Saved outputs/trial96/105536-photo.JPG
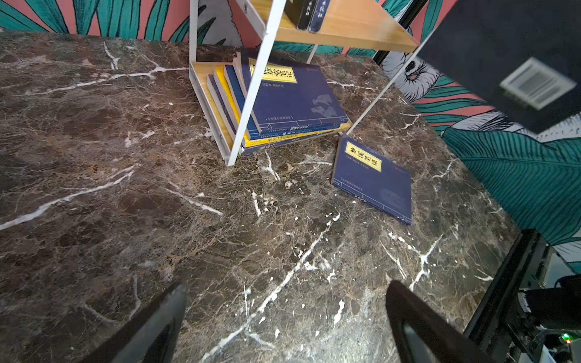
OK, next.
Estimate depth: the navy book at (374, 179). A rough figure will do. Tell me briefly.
Around 43 cm.
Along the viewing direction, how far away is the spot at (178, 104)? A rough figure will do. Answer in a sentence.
The spot at (178, 104) sits about 36 cm away.
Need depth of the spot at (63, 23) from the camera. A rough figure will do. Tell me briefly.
35 cm.
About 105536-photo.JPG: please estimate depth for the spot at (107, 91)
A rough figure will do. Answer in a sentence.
The spot at (107, 91) sits about 32 cm away.
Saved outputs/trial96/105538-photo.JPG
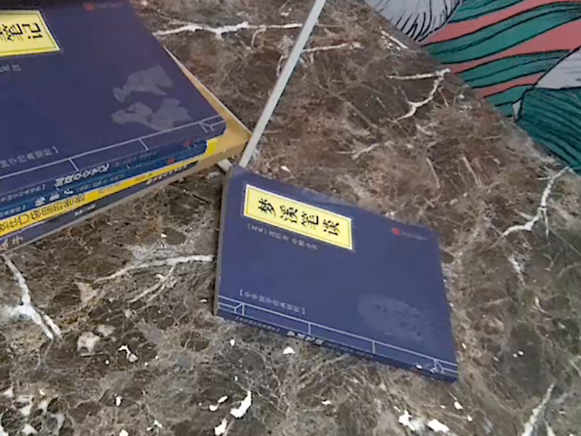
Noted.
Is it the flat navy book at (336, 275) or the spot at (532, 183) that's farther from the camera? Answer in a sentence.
I'd go with the spot at (532, 183).
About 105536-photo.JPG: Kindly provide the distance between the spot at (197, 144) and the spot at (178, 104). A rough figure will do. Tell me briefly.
Approximately 9 cm.
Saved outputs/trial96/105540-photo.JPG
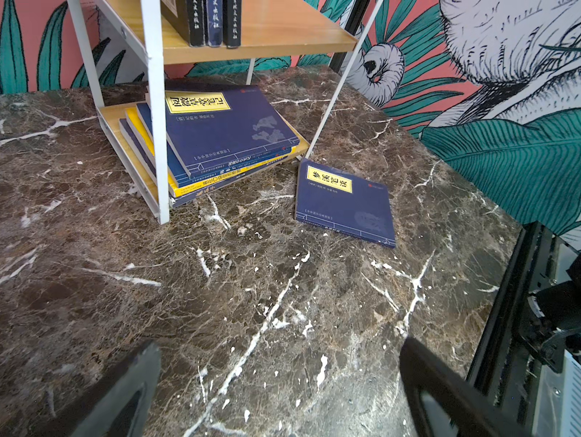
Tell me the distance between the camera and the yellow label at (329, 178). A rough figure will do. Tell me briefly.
Roughly 47 cm.
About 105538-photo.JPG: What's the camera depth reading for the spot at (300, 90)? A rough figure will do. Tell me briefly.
Roughly 64 cm from the viewpoint.
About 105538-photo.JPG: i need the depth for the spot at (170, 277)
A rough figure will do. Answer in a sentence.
It's 40 cm away.
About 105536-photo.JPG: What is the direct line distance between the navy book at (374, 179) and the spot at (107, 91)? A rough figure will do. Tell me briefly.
Best guess: 50 cm.
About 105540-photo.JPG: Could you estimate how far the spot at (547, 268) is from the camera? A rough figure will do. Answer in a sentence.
I'd estimate 56 cm.
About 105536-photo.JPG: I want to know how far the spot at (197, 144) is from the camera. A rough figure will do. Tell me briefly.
Looks like 34 cm.
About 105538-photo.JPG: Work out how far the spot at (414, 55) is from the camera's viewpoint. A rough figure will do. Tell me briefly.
80 cm from the camera.
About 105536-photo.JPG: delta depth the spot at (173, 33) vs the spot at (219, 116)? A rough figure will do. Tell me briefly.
Around 11 cm deeper.
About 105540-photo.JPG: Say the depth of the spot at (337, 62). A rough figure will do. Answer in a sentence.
I'd say 85 cm.
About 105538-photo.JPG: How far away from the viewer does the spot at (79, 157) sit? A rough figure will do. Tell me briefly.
Roughly 32 cm.
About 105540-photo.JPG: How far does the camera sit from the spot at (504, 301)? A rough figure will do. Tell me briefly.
46 cm, roughly.
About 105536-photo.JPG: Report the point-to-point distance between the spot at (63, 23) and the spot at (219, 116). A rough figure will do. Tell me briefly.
roughly 31 cm
